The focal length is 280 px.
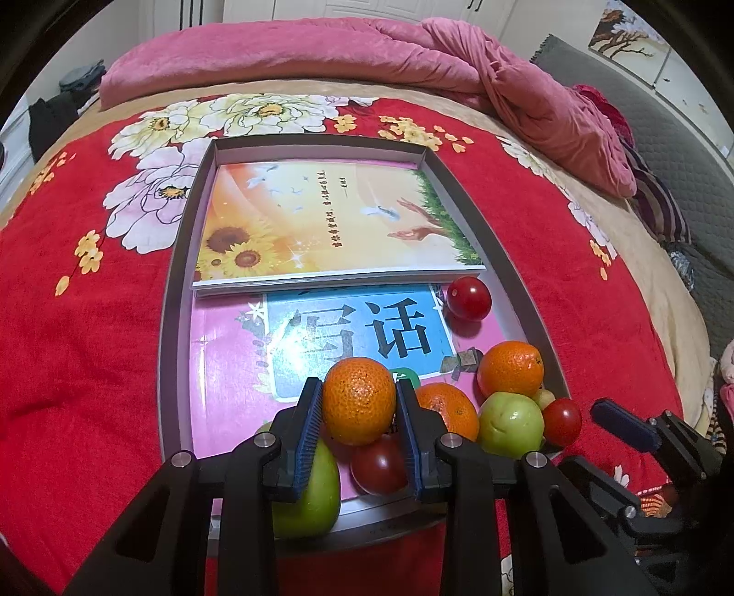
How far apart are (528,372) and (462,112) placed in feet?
1.929

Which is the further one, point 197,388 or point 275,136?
point 275,136

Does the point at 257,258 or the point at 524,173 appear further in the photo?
the point at 524,173

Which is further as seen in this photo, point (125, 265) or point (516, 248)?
point (516, 248)

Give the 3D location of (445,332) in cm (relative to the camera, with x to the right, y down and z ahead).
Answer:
(5.6, 1.2, 18.3)

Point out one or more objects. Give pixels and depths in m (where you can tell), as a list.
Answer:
- lone red tomato (468, 298): 0.173 m
- red floral blanket (82, 348)
- pink-and-blue book (358, 330): 0.169 m
- sunflower-cover book (330, 220): 0.201 m
- round orange mandarin (359, 401): 0.105 m
- shallow grey rectangular tray (170, 293): 0.128 m

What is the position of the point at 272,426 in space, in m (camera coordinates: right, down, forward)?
(-0.031, 0.039, 0.088)

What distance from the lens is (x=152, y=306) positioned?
0.144m

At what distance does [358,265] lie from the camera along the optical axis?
0.589 feet

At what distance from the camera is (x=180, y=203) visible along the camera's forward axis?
0.190 m

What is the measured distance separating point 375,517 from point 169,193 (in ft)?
0.931

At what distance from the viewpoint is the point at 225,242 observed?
0.169m

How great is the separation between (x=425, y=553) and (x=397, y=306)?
156 mm

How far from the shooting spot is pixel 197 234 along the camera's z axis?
16.8 cm

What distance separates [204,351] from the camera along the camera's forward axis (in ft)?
0.466

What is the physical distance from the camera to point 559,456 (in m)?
0.148

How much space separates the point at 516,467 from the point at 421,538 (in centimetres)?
9.2

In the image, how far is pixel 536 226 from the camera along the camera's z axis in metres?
0.273
